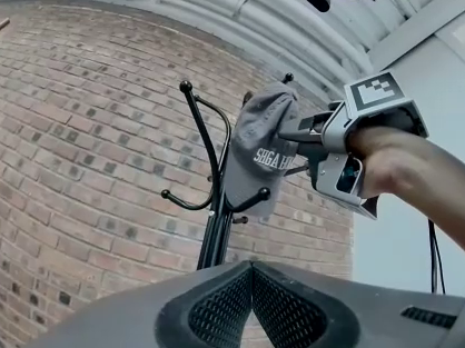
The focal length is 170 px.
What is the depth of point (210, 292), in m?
0.07
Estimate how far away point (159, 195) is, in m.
0.54
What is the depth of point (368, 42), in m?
1.00
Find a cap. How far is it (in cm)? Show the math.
Pixel: (261, 157)
Edges: (241, 202), (285, 85)
Size in the image = √((285 - 241)² + (202 - 85)²) = 125 px
Physical size ≈ 22.7 cm
Distance = focal length × physical size / size in the image = 170 × 22.7 / 125 = 30.9 cm
